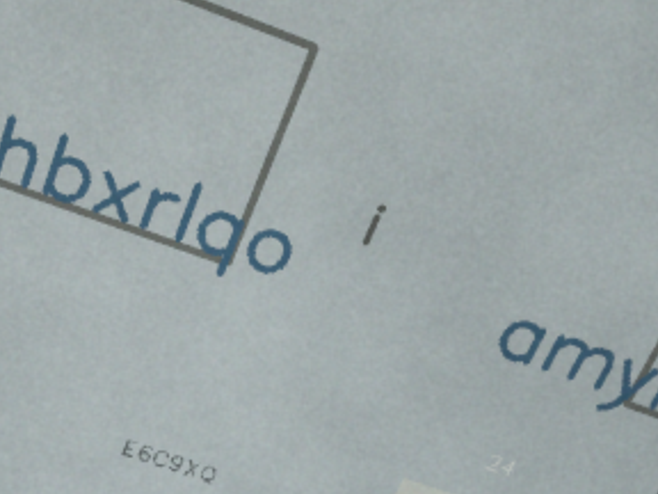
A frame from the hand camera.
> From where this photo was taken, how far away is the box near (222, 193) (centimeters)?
21
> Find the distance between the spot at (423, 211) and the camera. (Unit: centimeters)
21
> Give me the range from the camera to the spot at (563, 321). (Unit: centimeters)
23
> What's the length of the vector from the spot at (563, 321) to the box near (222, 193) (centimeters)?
8
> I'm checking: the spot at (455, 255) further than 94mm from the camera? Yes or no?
Yes
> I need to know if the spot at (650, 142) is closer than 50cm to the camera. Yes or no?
Yes
